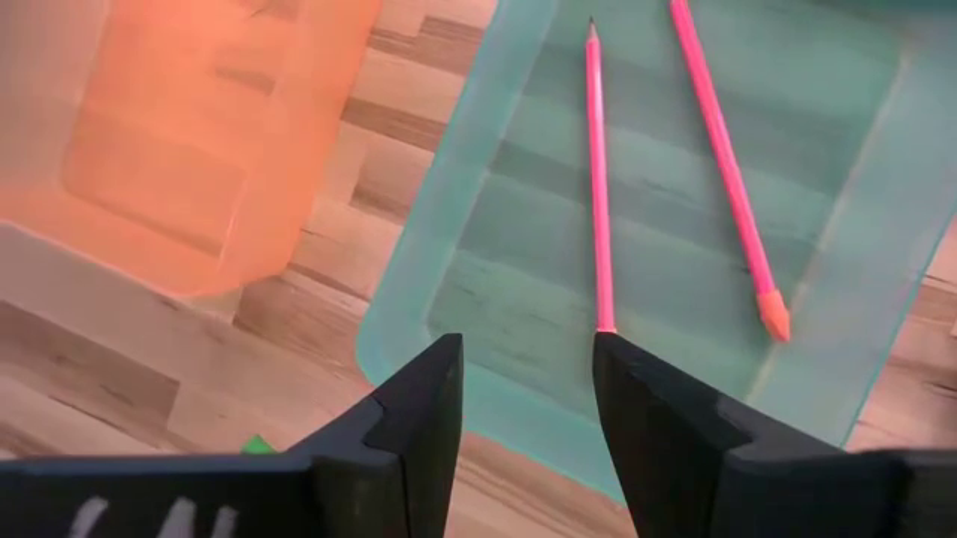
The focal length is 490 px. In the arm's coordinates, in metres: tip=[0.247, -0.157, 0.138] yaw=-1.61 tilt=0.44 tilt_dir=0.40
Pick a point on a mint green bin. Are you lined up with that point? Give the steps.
Mint green bin: pixel (838, 269)
Spot straight below the gripper: (565, 315)
Offset right in the image ≈ 0.134 m
Offset up in the image ≈ 0.025 m
Image right, in the arm's axes = (cos(yaw), sin(yaw)) = (cos(-1.61), sin(-1.61)) = (-0.039, -0.999)
Image up, in the arm's axes = (-sin(yaw), cos(yaw)) = (0.999, -0.039)
Move = offset right · image right + offset up · image up = 0.134 · (-0.039, -0.999) + 0.025 · (0.999, -0.039) = (0.020, -0.135) m
Target = tip + move = (0.247, -0.157) + (0.020, -0.135) = (0.267, -0.292) m
Length of the move = √(0.020² + (-0.135)²) = 0.136 m
Lined up (within 0.02 m)? 0.136 ≥ 0.02, so no
